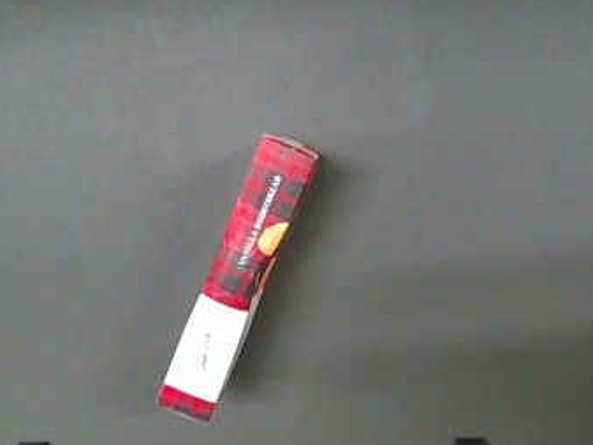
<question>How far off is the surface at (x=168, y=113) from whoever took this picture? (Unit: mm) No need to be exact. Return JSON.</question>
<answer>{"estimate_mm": 560}</answer>
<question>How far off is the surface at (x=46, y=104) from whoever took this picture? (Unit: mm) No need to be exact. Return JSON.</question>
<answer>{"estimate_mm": 563}</answer>
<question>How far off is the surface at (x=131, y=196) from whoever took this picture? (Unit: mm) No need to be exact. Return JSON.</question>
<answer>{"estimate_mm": 569}</answer>
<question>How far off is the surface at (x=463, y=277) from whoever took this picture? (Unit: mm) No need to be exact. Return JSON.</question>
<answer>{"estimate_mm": 565}</answer>
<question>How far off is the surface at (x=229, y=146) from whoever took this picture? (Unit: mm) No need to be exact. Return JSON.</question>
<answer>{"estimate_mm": 560}</answer>
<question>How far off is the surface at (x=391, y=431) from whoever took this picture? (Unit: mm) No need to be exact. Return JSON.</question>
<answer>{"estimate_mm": 588}</answer>
